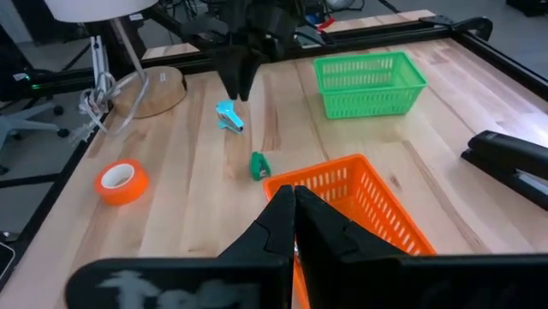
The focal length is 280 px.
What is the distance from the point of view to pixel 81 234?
332mm

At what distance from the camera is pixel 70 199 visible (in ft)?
1.233

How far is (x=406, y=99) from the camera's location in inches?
16.00

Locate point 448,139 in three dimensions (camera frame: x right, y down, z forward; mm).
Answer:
(244, -20, 380)

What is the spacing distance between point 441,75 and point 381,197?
353mm

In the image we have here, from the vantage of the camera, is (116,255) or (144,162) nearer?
(116,255)

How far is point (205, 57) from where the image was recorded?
62.5 cm

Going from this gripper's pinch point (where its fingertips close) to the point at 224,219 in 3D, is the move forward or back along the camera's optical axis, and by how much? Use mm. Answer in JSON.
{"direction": "forward", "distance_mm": 218}

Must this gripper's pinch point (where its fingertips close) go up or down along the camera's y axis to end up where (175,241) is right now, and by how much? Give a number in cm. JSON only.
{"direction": "down", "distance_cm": 8.0}

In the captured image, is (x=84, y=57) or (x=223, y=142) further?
(x=84, y=57)

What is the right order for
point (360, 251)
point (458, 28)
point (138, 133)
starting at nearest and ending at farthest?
point (360, 251), point (138, 133), point (458, 28)

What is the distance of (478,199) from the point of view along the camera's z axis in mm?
308

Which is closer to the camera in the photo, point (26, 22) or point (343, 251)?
point (343, 251)

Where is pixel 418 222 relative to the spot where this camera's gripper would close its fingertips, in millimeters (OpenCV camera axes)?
(147, 55, 187)

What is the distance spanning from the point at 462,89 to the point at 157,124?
0.521 metres

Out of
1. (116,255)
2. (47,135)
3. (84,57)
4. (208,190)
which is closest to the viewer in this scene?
(116,255)

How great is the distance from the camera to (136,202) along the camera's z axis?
360 millimetres

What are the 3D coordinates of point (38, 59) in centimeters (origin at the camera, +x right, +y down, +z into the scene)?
(-268.0, -108.3, 315.8)

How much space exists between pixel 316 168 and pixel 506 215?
0.208 metres

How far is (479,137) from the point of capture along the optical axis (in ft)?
1.080

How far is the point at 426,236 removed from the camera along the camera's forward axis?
11.19 inches

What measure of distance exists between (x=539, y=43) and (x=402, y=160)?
276.7cm

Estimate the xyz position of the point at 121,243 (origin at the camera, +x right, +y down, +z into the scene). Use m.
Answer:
(-0.173, 0.102, 0.318)

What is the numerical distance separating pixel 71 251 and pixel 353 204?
32.9cm

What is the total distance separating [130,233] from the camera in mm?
327

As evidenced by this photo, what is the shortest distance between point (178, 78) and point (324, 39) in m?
0.322

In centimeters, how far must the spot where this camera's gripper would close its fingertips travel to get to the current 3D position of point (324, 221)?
3.4
